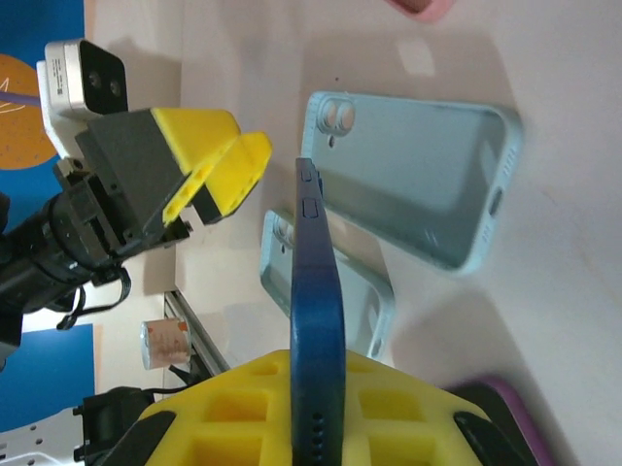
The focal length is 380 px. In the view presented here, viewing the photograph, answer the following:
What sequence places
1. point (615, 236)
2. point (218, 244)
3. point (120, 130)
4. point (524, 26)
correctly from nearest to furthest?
point (615, 236) < point (524, 26) < point (120, 130) < point (218, 244)

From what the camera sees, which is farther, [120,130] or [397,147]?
[397,147]

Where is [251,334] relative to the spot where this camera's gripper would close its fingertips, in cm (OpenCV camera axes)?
(-6.0, 6.9, 29.2)

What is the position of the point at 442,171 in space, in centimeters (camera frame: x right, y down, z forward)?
(6.4, -3.0, 18.2)

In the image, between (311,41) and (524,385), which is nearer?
(524,385)

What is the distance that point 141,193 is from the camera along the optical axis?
18.3cm

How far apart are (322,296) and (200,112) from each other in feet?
0.516

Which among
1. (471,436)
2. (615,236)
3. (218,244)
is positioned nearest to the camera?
(471,436)

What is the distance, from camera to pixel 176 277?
655mm

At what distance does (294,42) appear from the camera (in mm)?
296

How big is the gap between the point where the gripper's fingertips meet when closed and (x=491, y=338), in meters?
0.104

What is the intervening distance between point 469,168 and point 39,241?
0.246 metres

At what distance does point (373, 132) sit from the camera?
0.222 metres

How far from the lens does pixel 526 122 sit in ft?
0.484

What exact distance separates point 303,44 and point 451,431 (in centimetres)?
28.5

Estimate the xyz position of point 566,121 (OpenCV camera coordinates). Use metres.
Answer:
(0.092, -0.040, 0.136)

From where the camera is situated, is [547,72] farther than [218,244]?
No

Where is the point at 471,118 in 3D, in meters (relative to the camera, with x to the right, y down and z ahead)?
(0.072, -0.050, 0.168)

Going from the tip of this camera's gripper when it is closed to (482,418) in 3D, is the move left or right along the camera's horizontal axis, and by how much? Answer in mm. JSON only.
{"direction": "right", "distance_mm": 28}

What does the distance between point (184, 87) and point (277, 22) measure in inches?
12.22

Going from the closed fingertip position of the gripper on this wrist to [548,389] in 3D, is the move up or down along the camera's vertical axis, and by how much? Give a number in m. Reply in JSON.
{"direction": "down", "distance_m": 0.026}

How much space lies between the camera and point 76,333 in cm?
66.4

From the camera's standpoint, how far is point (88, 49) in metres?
0.221

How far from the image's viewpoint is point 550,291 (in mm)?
142

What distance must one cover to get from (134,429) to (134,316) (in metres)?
0.732

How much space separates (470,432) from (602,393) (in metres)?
0.105

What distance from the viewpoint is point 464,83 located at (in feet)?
0.559
